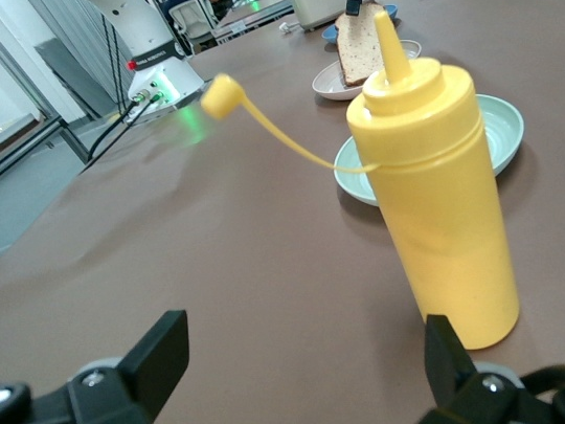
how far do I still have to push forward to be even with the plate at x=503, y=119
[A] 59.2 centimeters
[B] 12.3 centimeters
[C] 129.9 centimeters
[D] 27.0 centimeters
[D] 27.0 centimeters

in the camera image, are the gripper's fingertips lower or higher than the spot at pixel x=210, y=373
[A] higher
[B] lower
[A] higher

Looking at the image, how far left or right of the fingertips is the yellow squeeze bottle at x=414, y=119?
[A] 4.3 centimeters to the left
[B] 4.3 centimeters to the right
[B] 4.3 centimeters to the right

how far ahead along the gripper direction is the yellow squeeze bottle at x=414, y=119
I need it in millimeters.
13 millimeters

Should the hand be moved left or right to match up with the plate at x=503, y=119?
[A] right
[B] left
[A] right

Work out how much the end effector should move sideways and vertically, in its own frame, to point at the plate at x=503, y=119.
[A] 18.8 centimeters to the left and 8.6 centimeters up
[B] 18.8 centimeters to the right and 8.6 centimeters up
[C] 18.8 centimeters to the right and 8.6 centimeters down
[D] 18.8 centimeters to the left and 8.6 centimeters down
[B] 18.8 centimeters to the right and 8.6 centimeters up

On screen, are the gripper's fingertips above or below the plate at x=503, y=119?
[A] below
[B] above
[A] below

